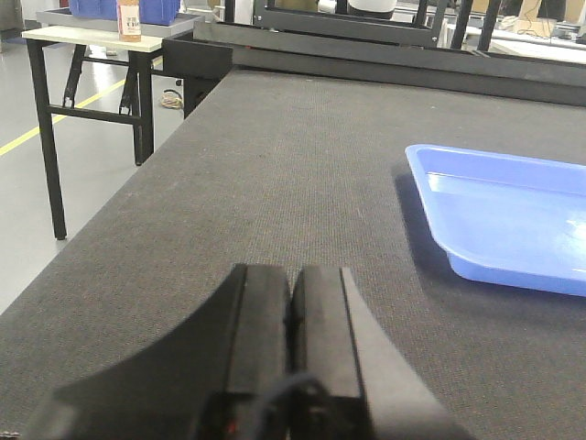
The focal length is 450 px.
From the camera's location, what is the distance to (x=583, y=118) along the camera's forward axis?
856mm

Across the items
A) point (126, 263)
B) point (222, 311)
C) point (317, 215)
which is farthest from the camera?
point (317, 215)

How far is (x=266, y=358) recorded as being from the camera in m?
0.08

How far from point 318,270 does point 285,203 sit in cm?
34.1

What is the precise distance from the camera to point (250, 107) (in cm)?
75.9

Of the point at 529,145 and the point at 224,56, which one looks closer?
the point at 529,145

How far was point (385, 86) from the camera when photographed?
0.95 meters

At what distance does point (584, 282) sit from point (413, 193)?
0.18m

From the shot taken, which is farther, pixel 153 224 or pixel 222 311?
pixel 153 224

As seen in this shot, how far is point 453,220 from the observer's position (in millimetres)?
444

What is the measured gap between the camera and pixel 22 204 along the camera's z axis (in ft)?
6.25

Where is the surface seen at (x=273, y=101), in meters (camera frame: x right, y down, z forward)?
(-0.016, -0.173, 0.791)

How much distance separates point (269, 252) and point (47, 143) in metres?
1.40

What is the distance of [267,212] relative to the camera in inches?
16.96

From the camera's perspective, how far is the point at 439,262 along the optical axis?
35.9cm

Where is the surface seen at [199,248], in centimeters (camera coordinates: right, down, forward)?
(-6.7, 3.9, 36.5)

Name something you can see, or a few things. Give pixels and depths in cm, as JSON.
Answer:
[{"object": "tray", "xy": [513, 220], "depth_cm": 45.6}]

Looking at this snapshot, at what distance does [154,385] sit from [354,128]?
648 mm
